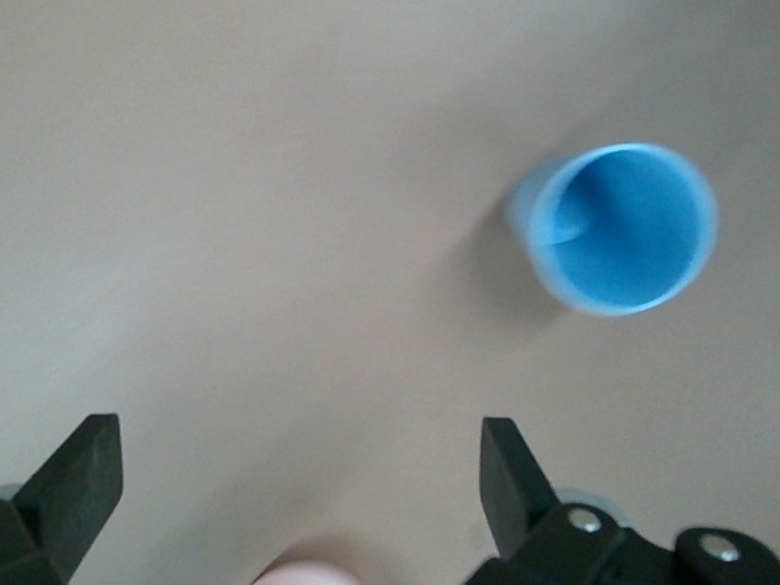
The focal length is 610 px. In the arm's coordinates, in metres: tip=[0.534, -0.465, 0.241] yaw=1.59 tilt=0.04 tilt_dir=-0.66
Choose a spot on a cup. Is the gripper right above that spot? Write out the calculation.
Cup: at (612, 223)
Spot straight below the gripper: (333, 272)
Error right in the image ≈ 0.171 m
Error up in the image ≈ 0.034 m
Image right, in the arm's axes = (cos(yaw), sin(yaw)) = (cos(1.59), sin(1.59)) = (-0.019, 1.000)
Image up, in the arm's axes = (-sin(yaw), cos(yaw)) = (-1.000, -0.019)
Move = error right × image right + error up × image up = 0.171 × (-0.019, 1.000) + 0.034 × (-1.000, -0.019) = (-0.037, 0.170) m
Target = tip + move = (0.534, -0.465) + (-0.037, 0.170) = (0.497, -0.295) m
Distance to move = √((-0.037)² + 0.170²) = 0.174 m
Lined up (within 0.02 m)? 0.174 ≥ 0.02, so no
